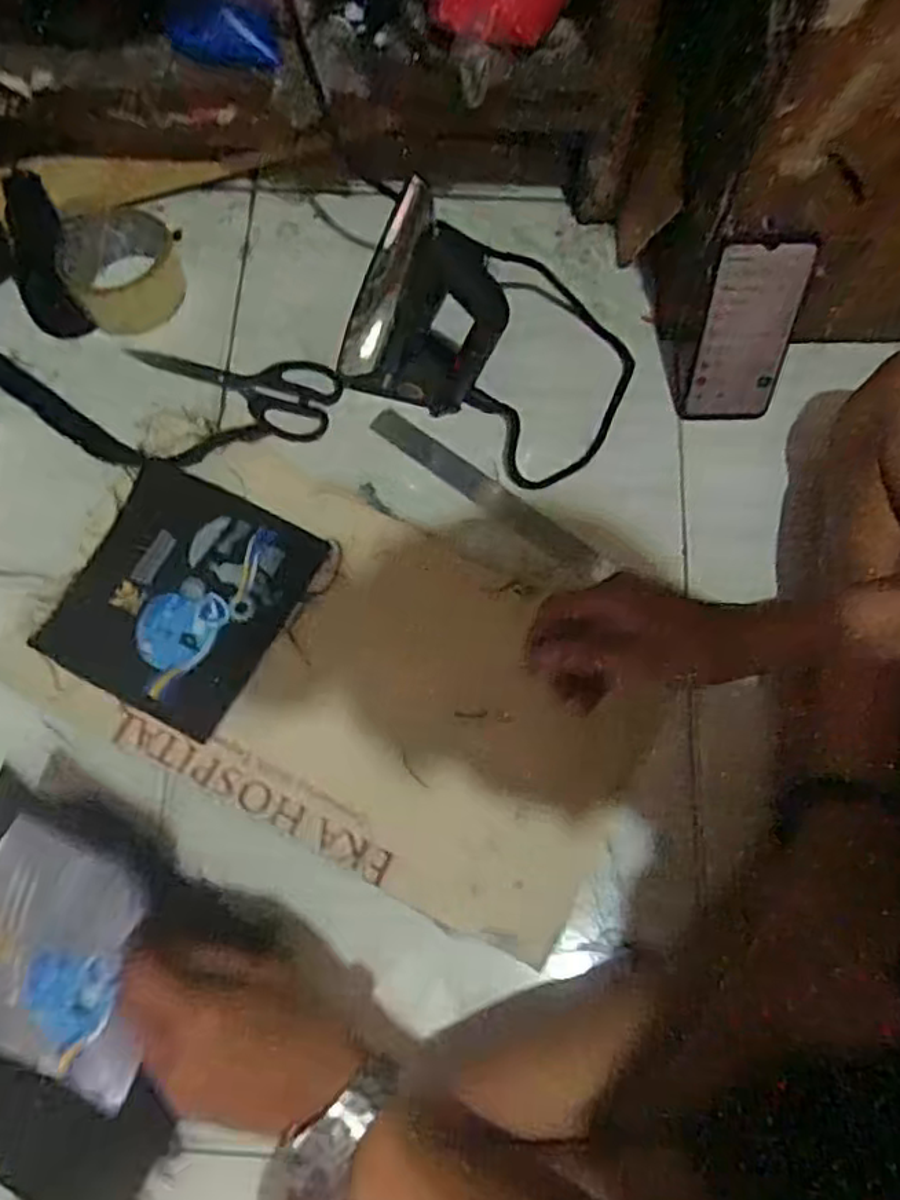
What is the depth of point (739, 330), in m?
0.646
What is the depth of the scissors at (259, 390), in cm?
72.3
